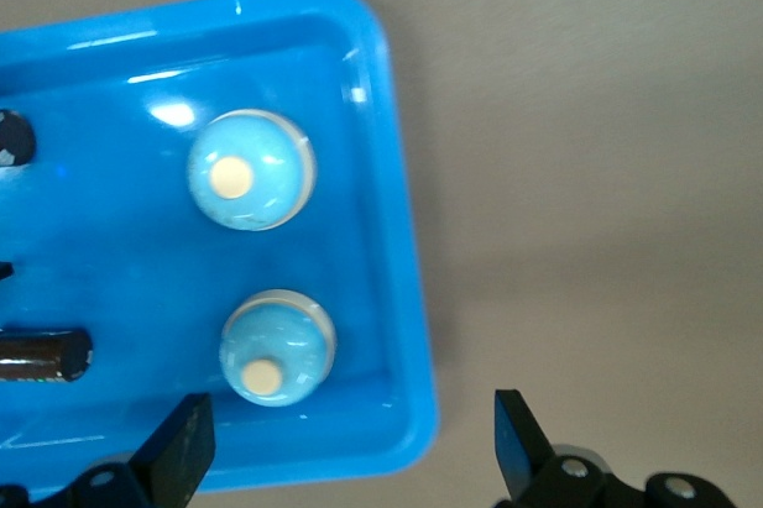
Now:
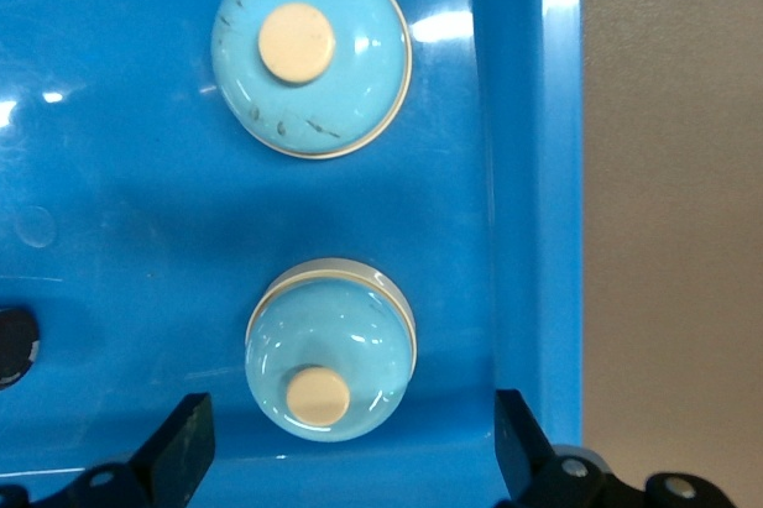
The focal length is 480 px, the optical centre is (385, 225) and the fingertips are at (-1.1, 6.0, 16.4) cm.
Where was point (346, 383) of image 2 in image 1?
[282, 369]
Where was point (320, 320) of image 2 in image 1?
[265, 330]
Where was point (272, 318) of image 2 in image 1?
[236, 329]
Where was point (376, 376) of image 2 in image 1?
[301, 364]
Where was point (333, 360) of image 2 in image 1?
[273, 355]
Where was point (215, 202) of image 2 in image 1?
[198, 257]
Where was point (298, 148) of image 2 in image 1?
[241, 228]
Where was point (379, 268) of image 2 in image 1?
[305, 293]
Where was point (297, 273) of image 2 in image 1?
[251, 301]
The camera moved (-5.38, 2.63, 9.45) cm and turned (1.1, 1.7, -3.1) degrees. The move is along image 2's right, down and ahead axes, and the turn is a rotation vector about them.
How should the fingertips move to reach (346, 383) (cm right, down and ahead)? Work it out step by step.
Same point in image 1: (282, 369)
Lens distortion: small
Corrected for the turn = (282, 369) rotated by (-1.1, -1.7, 3.1) degrees = (258, 374)
Disparity in x = 258 - 346 = -88 px
Pixels from centre = 258 - 385 = -127 px
Depth = (focal length × move right - pixels from centre × move ahead) / disparity = (480 × (-5.38) - (-127) × 9.45) / (-88) = (-2582.4 - (-1200.15)) / (-88) = -1382.25 / (-88) = 15.7 cm
Right of the camera = (x - centre x) × depth / focal length = (346 - 385) × 15.7 / 480 = -1.3 cm
Down from the camera = (y - centre y) × depth / focal length = (383 - 225) × 15.7 / 480 = 5.2 cm
Offset = (right, down, depth) - fingertips = (-1.3, 5.2, 15.7) - (-1.1, 6.0, 16.4) = (-0.2, -0.8, -0.7) cm
Is that point where the fingertips would close? yes
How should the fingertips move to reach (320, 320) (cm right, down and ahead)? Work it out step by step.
Same point in image 1: (265, 330)
Lens distortion: small
Corrected for the turn = (265, 330) rotated by (-1.1, -1.7, 3.1) degrees = (243, 333)
Disparity in x = 243 - 320 = -77 px
Pixels from centre = 243 - 385 = -142 px
Depth = (focal length × move right - pixels from centre × move ahead) / disparity = (480 × (-5.38) - (-142) × 9.45) / (-77) = (-2582.4 - (-1341.9)) / (-77) = -1240.5 / (-77) = 16.1 cm
Right of the camera = (x - centre x) × depth / focal length = (320 - 385) × 16.1 / 480 = -2.2 cm
Down from the camera = (y - centre y) × depth / focal length = (320 - 225) × 16.1 / 480 = 3.2 cm
Offset = (right, down, depth) - fingertips = (-2.2, 3.2, 16.1) - (-1.1, 6.0, 16.4) = (-1.1, -2.8, -0.3) cm
Is that point where the fingertips would close? no
